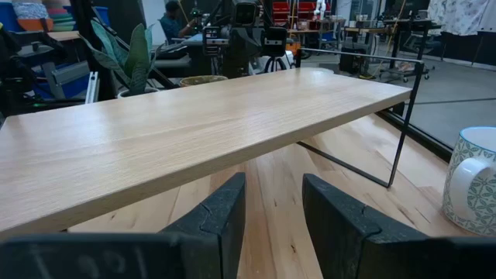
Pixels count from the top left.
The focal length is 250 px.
Input: The pale handle at (x=470, y=167): left or right of the hand?
Output: right
Input: The white patterned mug at (x=469, y=196): left or right of the hand?
Output: right
Input: Forward distance along the tool axis, fingertips to the pale handle at (x=470, y=167)? Round it.
Output: 16 cm
Input: 30 cm forward along the gripper axis — would that still leave it short of the white patterned mug at (x=469, y=196)? (yes/no)
Output: no
Input: I want to point straight at the white patterned mug at (x=469, y=196). In my camera view, up or down?
Output: down
